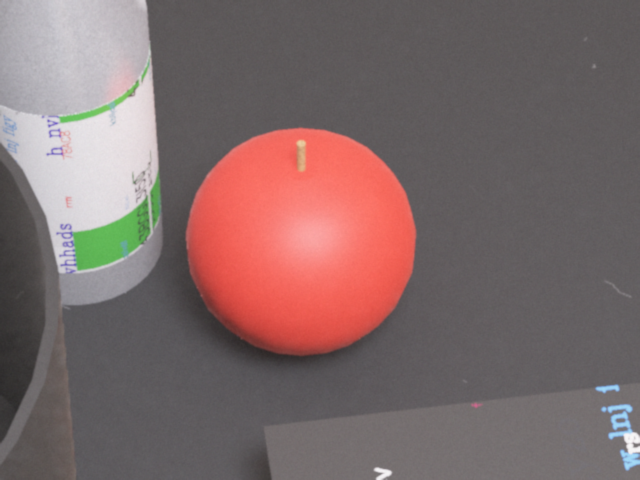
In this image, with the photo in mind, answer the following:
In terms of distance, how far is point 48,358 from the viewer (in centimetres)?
50.3

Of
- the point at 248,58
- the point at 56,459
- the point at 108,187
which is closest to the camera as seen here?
the point at 56,459

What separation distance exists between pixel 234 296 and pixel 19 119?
7.8cm

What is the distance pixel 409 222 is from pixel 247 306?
0.054 meters

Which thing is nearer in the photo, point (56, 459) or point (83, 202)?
point (56, 459)

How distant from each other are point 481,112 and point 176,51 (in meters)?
0.107

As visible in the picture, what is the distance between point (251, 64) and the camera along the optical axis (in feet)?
2.413

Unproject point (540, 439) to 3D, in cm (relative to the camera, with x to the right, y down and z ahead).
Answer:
(6.1, 5.5, 59.8)

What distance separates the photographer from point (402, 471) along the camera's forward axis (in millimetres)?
590

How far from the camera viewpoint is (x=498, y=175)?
70.2cm

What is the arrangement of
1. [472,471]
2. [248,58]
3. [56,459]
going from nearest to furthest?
[56,459] → [472,471] → [248,58]

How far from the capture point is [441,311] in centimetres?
66.3

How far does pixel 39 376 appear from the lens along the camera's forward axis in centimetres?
49.9

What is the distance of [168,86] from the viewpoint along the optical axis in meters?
0.728

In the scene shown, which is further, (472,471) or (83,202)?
(83,202)

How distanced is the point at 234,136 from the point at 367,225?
11.1cm

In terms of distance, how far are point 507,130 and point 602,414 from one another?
141 mm

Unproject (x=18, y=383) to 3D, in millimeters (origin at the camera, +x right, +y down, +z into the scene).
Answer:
(-86, 41, 618)

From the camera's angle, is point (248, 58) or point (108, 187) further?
point (248, 58)

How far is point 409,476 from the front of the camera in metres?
0.589

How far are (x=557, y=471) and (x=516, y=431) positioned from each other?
1.7cm

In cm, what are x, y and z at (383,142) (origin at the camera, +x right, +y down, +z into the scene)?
(2.1, -3.2, 71.1)

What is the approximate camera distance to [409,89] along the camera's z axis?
0.728 metres
